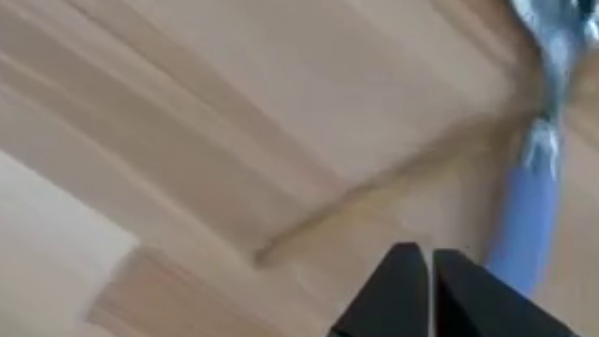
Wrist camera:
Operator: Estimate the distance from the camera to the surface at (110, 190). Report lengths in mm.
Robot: About 195 millimetres
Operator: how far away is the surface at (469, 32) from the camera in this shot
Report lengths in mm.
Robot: About 174 millimetres
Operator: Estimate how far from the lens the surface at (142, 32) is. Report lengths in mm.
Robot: About 179 millimetres
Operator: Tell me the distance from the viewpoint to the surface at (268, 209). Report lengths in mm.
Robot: About 194 millimetres
